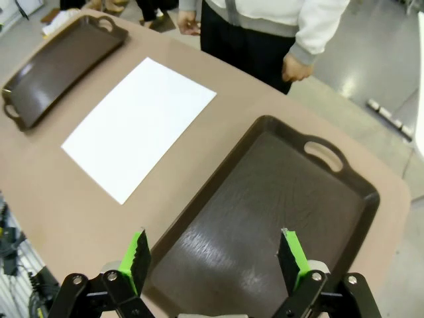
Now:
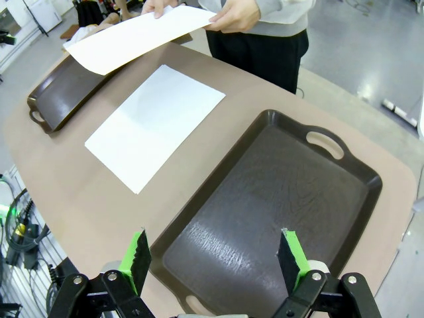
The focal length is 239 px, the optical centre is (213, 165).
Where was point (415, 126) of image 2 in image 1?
[399, 128]
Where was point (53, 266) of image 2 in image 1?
[33, 274]
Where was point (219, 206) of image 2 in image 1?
[212, 220]
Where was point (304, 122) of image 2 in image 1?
[303, 131]
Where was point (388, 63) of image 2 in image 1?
[374, 63]
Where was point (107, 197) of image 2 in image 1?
[88, 206]
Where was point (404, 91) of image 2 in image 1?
[389, 91]
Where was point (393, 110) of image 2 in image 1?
[377, 110]
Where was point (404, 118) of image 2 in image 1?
[388, 119]
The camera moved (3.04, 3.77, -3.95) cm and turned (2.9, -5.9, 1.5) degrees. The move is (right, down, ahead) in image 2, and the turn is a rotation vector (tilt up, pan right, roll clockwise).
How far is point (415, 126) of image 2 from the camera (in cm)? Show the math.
Same point in image 1: (399, 128)
Lens distortion: too large to triangulate
Depth by eye ≈ 139.7 cm
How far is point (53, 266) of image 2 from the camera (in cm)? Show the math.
Same point in image 1: (33, 274)
Lens distortion: too large to triangulate
Depth by eye ≈ 54.6 cm
